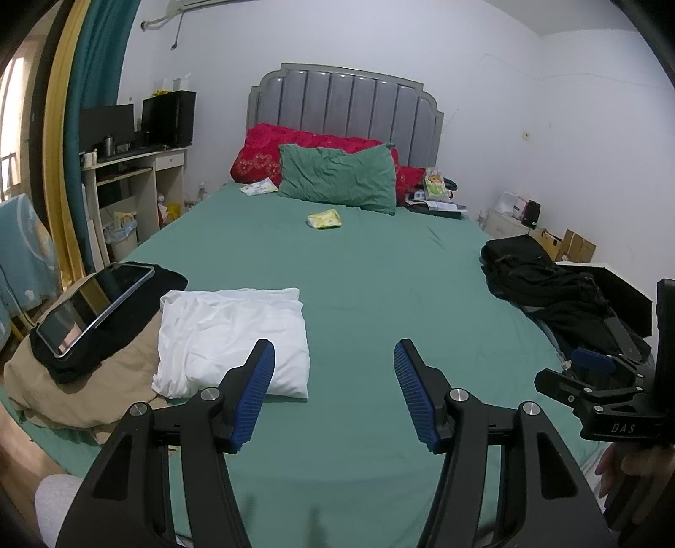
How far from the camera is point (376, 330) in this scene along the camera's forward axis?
18.57 inches

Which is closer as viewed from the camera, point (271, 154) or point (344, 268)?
point (344, 268)

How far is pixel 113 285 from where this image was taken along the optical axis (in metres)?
0.32

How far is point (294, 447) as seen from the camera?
0.849ft

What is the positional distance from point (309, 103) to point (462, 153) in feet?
4.24

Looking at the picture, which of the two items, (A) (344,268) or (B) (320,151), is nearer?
(A) (344,268)

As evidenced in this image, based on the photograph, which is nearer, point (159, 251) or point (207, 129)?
point (159, 251)

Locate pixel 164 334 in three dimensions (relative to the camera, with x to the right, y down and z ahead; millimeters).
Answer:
(-240, 82, 303)

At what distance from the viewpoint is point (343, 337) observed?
17.47 inches

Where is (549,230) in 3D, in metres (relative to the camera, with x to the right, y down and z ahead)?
(1.955, -0.411, 1.741)

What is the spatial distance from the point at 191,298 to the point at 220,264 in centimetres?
25.0

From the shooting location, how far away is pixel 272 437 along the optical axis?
26.6 centimetres

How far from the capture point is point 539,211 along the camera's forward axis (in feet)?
5.59

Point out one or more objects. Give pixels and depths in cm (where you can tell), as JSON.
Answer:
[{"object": "tablet", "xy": [95, 308]}, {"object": "small yellow packet", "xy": [325, 219], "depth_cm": 92.9}, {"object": "tan garment", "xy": [80, 392]}, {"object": "red quilt", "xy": [270, 148], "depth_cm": 136.2}, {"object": "bed", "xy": [380, 270], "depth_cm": 68.2}, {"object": "green pillow", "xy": [338, 179], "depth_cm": 121.3}]

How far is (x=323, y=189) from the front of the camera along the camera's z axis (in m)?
1.23

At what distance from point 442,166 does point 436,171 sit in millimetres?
543

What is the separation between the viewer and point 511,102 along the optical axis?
1.53 meters

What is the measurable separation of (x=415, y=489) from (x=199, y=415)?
0.29 m
